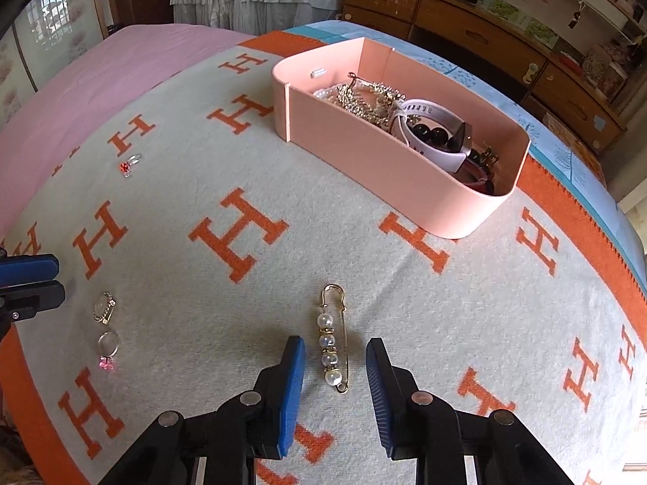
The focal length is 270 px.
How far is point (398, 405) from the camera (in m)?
0.08
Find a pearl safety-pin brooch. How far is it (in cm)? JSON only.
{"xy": [335, 378], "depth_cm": 12.3}
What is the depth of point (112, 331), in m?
0.12
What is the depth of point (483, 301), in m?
0.15
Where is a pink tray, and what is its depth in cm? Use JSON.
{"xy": [420, 190], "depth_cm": 14.0}
